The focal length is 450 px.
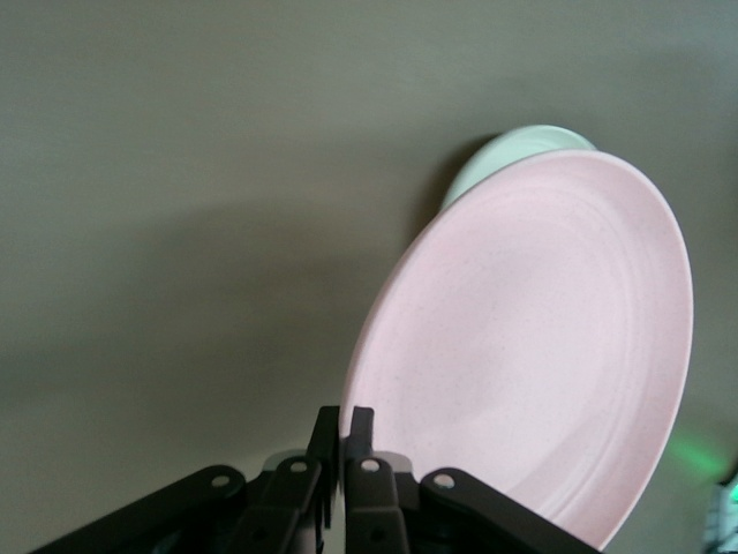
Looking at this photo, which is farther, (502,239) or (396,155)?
(396,155)

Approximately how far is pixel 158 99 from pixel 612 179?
0.264 meters

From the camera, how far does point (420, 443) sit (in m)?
0.189

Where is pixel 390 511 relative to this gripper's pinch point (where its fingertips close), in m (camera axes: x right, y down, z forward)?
(0.014, -0.013, -0.069)

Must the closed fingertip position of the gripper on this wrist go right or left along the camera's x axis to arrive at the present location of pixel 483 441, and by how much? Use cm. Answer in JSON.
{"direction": "right", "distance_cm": 6.2}

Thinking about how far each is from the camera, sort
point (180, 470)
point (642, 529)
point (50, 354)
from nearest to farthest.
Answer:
point (50, 354) < point (180, 470) < point (642, 529)

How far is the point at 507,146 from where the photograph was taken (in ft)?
1.181

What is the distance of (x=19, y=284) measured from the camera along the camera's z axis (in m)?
0.279

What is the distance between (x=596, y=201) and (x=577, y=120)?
0.270m

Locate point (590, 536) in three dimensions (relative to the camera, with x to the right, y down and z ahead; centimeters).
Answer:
(10.8, 12.5, 21.8)

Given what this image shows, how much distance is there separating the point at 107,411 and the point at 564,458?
0.305m

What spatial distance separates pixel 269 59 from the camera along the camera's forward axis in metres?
0.298

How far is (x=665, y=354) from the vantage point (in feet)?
0.705

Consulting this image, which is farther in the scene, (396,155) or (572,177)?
(396,155)

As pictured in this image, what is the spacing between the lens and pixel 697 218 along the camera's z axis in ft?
1.656

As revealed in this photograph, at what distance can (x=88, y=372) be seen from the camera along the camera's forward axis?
1.012ft

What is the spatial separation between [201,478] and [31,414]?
0.272 m

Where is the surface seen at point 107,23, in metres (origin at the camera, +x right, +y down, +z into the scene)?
(-0.155, -0.152, 0.260)

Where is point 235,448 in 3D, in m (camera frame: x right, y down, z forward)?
(-0.113, 0.138, 0.369)

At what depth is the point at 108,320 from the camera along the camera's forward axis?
305 mm

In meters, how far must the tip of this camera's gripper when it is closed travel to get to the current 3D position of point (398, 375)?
0.034

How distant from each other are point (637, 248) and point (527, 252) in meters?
0.056

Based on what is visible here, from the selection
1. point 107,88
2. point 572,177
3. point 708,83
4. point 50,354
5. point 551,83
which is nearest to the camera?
point 572,177

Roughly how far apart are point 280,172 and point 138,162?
0.092 m

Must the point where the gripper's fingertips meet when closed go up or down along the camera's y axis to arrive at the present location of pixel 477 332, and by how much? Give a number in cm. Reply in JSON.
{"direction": "up", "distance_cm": 4.1}

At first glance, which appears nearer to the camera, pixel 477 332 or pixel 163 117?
pixel 477 332

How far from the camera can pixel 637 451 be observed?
22.2 centimetres
